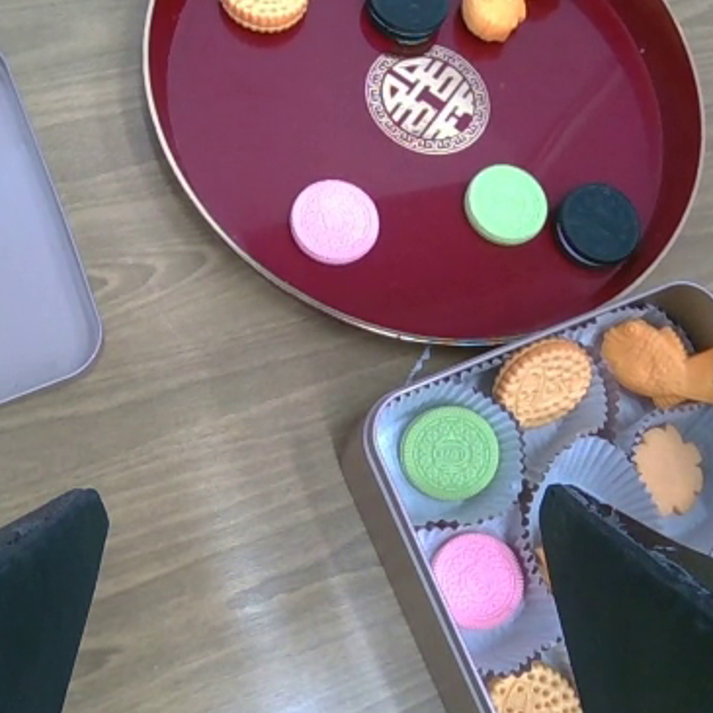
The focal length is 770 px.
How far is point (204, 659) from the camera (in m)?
0.330
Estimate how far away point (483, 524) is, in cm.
35.1
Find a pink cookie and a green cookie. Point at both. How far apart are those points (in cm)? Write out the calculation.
Pink cookie: at (475, 567), depth ≈ 34.5 cm
Green cookie: at (450, 450), depth ≈ 35.1 cm
Gap across the image ≈ 5.4 cm
Depth gap = 35.1 − 34.5 = 0.6 cm
Distance = √(gap across the image² + depth gap²) = √(5.4² + 0.6²) = 5.4 cm
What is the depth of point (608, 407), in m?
0.363
